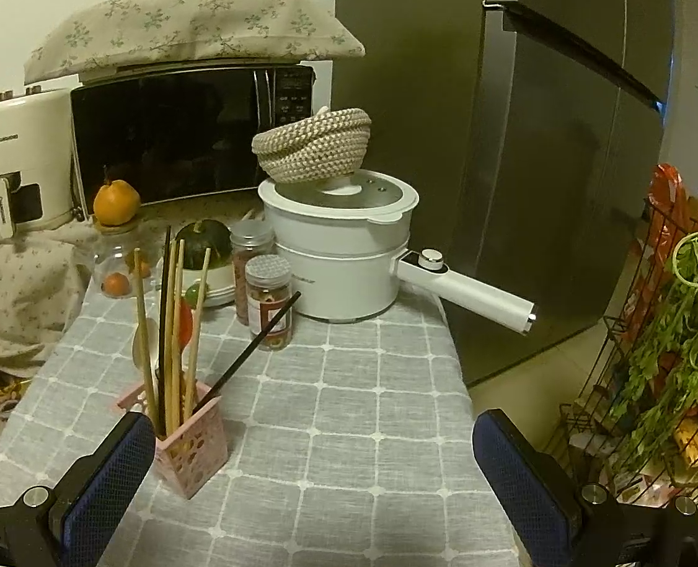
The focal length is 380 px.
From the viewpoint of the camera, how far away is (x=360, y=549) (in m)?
0.277

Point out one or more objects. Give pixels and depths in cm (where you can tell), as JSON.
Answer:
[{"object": "wire rack", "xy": [607, 359]}, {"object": "fridge", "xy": [529, 116], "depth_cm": 52.2}]

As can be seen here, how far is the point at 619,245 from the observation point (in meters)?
0.946

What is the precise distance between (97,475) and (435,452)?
373 millimetres

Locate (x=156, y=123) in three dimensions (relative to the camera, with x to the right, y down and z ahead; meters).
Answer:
(-0.320, -0.280, 0.549)

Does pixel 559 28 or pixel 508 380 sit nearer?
pixel 559 28

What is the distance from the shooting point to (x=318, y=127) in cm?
46.0

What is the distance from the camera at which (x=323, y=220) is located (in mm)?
462

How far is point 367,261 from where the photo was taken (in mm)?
503

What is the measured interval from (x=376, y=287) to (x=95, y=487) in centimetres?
48.8

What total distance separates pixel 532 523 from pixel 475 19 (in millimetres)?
658

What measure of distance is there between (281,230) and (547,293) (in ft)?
2.154

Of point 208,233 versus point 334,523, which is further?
point 208,233

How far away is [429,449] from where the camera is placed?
1.246 ft

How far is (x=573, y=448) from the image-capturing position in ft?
1.584

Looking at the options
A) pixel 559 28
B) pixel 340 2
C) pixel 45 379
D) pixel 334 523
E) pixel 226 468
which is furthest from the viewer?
pixel 340 2

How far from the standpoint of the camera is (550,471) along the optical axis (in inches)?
2.91

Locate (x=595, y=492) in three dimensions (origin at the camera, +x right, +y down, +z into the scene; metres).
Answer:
(0.059, 0.047, 0.065)
